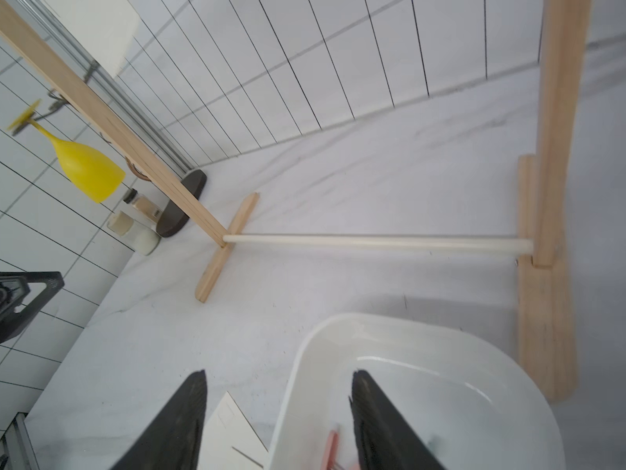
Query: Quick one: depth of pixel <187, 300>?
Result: 0.447 m
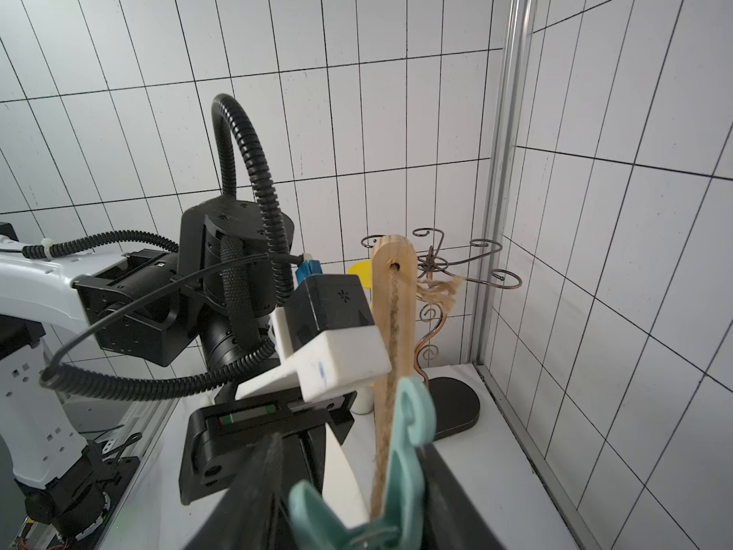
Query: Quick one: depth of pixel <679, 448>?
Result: 0.342 m
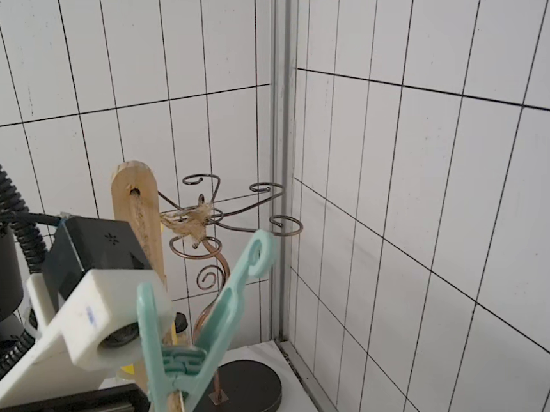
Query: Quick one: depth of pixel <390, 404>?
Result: 0.563 m
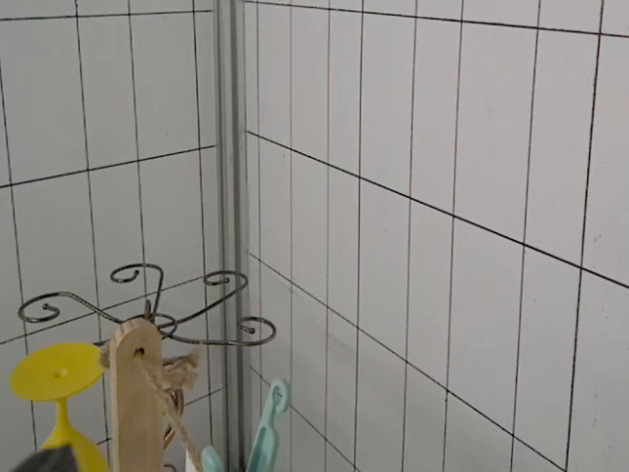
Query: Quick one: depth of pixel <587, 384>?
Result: 0.495 m
